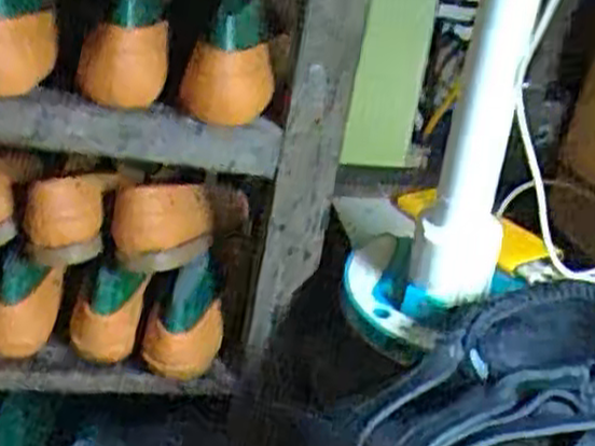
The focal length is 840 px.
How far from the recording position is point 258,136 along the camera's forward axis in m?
0.676

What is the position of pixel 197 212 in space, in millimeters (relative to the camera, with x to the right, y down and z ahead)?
(-104, -11, 870)

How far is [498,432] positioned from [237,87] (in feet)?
1.115

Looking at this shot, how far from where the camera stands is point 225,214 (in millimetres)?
969

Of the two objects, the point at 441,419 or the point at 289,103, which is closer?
the point at 441,419

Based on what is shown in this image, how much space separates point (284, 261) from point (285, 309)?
6.8 centimetres

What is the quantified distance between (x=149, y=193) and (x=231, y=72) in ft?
0.601

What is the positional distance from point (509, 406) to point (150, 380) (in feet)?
1.271

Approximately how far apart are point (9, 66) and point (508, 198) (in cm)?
51.0

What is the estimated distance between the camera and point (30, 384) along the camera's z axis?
81.3cm

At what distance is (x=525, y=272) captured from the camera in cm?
78.1

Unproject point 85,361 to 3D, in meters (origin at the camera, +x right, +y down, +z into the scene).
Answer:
(-0.209, 0.137, 0.819)

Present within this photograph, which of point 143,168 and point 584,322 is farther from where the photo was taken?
point 143,168

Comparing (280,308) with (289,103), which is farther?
(280,308)

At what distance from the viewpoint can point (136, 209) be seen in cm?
79.0

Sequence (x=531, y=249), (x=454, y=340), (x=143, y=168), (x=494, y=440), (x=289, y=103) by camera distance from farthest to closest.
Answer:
(x=143, y=168)
(x=531, y=249)
(x=289, y=103)
(x=454, y=340)
(x=494, y=440)

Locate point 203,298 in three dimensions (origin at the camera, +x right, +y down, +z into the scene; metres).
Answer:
(-0.092, 0.074, 0.819)

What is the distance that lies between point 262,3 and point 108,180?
223 mm

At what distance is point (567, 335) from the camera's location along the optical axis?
2.128 ft

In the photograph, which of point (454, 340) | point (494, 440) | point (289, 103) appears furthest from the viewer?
point (289, 103)

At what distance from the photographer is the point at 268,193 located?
73.0 centimetres

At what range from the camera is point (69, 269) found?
0.809 m

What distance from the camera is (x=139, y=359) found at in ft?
2.700
